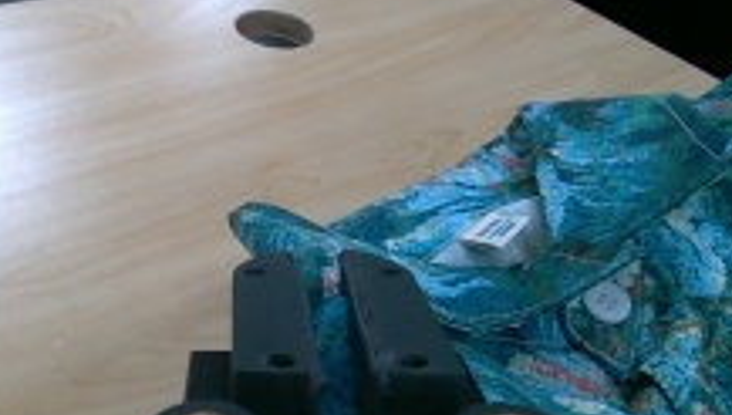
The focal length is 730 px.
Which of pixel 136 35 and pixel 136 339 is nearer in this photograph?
pixel 136 339

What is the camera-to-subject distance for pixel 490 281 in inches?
7.28

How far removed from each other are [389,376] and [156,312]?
0.20 m

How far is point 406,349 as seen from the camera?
0.09m

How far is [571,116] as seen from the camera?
24.1 cm

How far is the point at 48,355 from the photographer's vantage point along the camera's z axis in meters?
0.24

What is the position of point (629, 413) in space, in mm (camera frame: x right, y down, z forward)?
(61, 49, 179)

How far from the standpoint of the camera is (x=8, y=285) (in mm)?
256

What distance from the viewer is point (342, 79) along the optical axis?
43.1 cm

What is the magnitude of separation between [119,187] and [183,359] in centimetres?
9.9

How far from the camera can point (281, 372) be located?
8.0cm

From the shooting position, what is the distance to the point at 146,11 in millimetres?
443

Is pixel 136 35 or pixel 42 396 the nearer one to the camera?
pixel 42 396

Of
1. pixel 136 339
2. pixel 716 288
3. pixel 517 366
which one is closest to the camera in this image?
pixel 517 366

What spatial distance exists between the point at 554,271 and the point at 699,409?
0.05 metres

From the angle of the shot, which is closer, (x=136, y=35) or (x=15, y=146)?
(x=15, y=146)

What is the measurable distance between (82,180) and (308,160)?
10.9 cm

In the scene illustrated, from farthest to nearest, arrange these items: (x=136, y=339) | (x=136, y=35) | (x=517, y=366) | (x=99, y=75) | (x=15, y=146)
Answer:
(x=136, y=35)
(x=99, y=75)
(x=15, y=146)
(x=136, y=339)
(x=517, y=366)

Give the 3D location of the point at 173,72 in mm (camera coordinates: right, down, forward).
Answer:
(-106, -74, 397)

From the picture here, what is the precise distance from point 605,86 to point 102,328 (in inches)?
14.32

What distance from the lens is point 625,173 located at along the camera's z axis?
22.0cm

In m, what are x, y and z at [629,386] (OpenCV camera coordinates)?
(0.065, 0.045, 0.191)

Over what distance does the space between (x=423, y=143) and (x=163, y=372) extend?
7.96 inches
